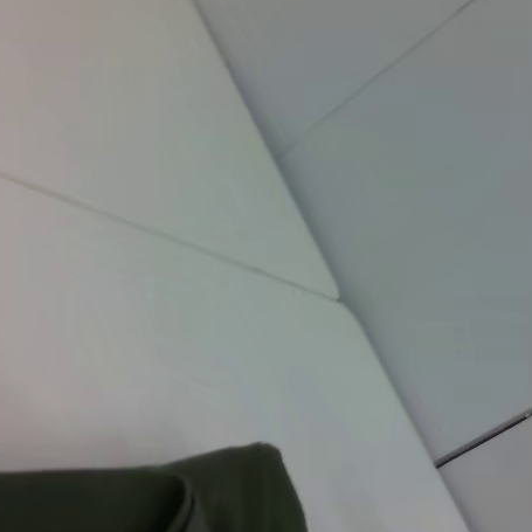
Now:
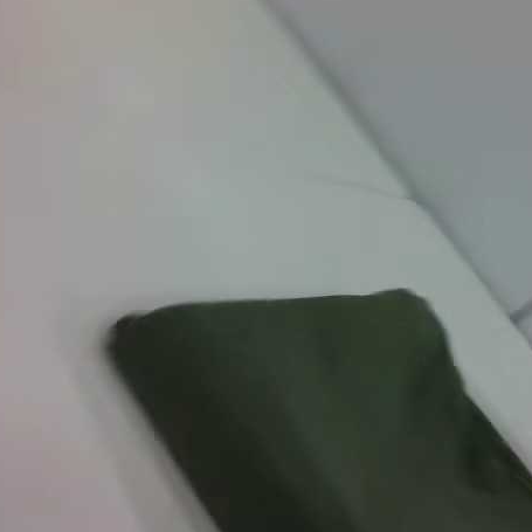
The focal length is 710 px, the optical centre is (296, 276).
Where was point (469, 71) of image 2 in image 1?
[447, 173]
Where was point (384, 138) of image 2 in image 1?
[338, 232]
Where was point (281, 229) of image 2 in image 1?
[136, 331]
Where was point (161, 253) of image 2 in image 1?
out of view
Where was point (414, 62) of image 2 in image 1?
[386, 151]
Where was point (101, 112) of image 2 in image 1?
out of view
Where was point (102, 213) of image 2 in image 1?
out of view
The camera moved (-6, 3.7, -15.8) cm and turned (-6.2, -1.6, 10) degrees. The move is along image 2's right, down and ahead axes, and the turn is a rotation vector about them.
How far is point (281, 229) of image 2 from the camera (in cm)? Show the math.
In image 1: (136, 331)
Lens distortion: small
Without the rotation = (136, 331) rotated by (6.2, 1.6, -10) degrees = (162, 279)
Disparity in x = 162 − 281 = -119 px
Pixels from centre = 162 − 296 = -134 px
Depth = (focal length × move right − pixels from centre × move ahead) / disparity = (710 × (-6) − (-134) × (-15.8)) / (-119) = (-4260 − 2117.2) / (-119) = -6377.2 / (-119) = 53.6 cm
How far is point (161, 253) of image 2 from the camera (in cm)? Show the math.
In image 1: out of view, so can't triangulate
Depth by eye ≈ 40.0 cm
